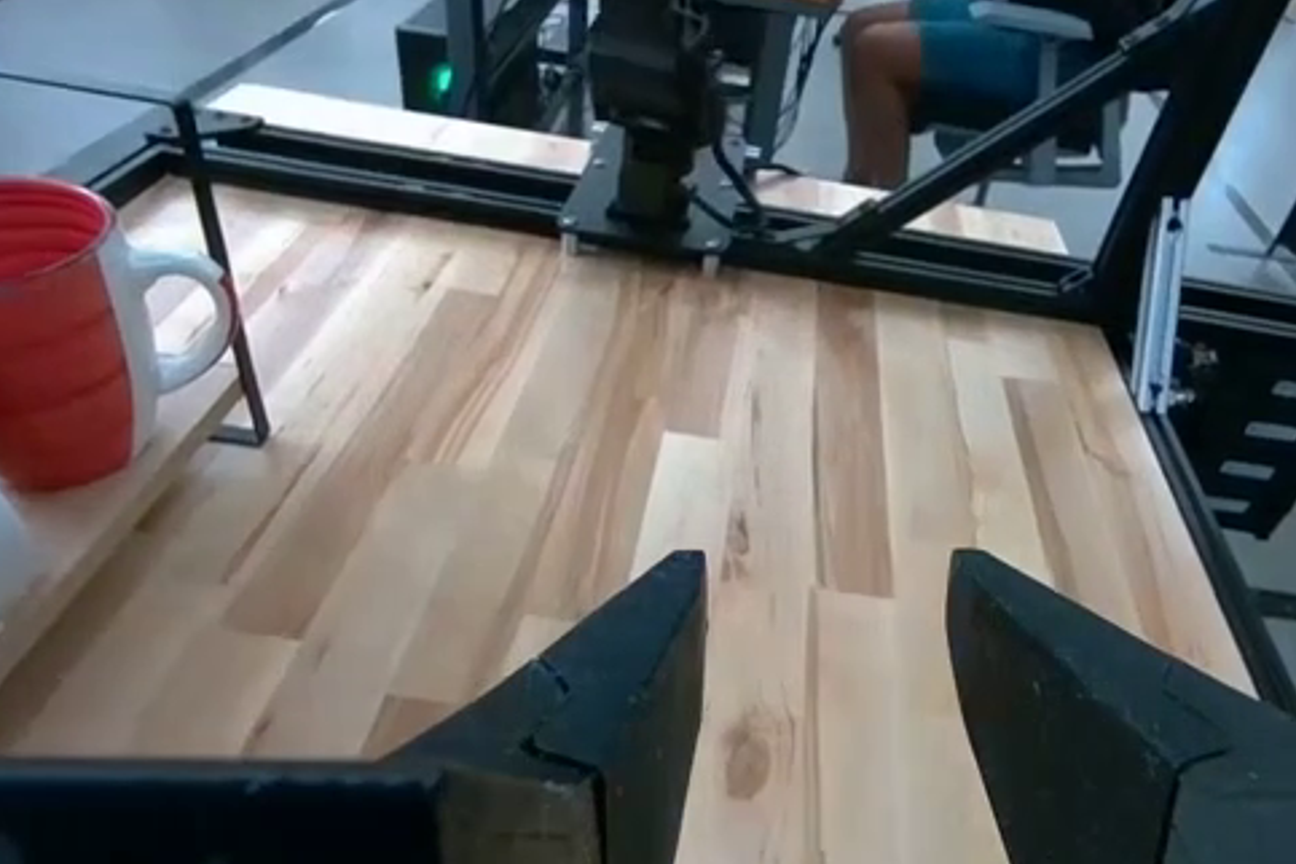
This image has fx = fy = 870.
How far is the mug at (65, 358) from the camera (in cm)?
34.6
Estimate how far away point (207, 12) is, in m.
3.416
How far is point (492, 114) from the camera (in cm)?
190.5
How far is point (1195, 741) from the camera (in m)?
0.062
